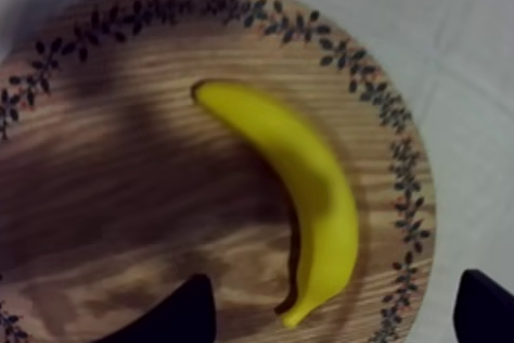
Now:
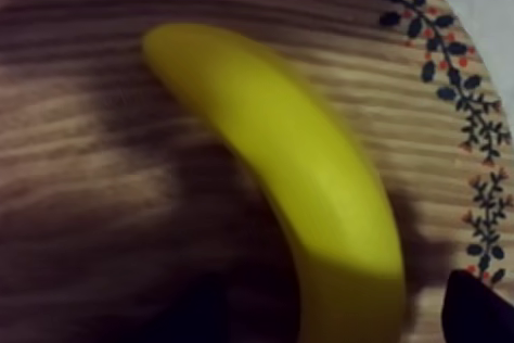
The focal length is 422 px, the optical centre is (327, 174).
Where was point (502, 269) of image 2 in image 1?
[421, 197]
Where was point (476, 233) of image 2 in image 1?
[399, 176]
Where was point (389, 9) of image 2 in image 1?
[325, 54]
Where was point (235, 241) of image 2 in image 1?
[258, 196]
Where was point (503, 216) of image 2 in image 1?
[415, 164]
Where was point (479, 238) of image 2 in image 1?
[402, 178]
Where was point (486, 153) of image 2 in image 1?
[396, 128]
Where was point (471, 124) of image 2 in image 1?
[384, 112]
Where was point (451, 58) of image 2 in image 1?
[366, 76]
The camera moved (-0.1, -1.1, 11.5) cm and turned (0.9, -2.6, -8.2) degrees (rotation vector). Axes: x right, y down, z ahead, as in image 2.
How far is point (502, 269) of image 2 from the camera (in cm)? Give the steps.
Match in image 1: (421, 197)
Lens distortion: too large to triangulate
Estimated depth ≈ 16.7 cm
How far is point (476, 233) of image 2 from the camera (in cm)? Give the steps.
Match in image 1: (399, 176)
Lens distortion: too large to triangulate
Estimated depth ≈ 16.1 cm
